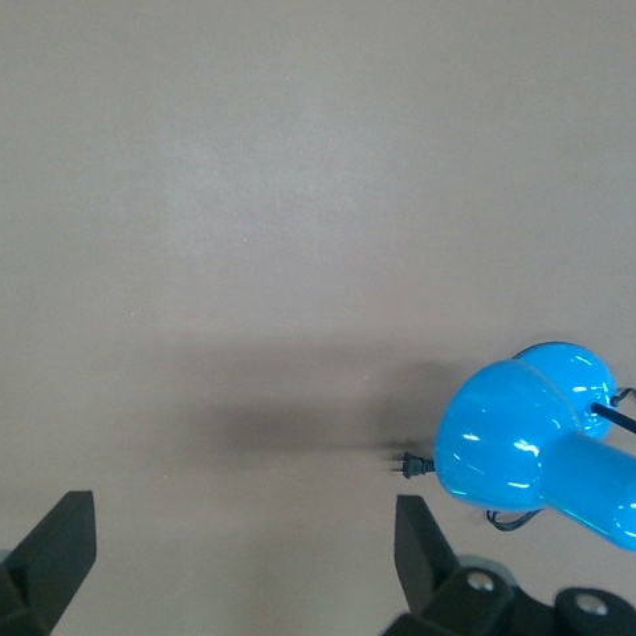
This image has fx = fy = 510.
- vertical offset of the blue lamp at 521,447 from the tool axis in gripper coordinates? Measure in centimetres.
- Move the gripper 4.5 cm down.
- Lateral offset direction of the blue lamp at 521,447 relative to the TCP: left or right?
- Right, no doubt.
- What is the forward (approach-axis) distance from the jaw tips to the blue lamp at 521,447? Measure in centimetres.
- The blue lamp at 521,447: 17.0 cm.
